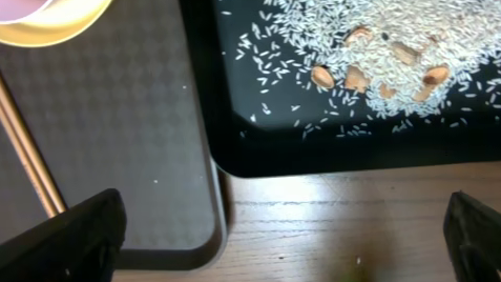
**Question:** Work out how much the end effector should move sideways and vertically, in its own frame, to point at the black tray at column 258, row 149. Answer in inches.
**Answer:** 0.7 inches left, 3.2 inches down

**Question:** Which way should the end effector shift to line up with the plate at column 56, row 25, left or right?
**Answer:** left

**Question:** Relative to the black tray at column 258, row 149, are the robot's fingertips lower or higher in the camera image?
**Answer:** lower

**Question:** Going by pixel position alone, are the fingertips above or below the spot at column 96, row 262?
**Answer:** above

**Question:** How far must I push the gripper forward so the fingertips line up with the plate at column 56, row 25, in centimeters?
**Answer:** 18.9 centimeters

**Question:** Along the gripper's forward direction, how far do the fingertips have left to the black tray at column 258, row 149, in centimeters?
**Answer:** 15.9 centimeters

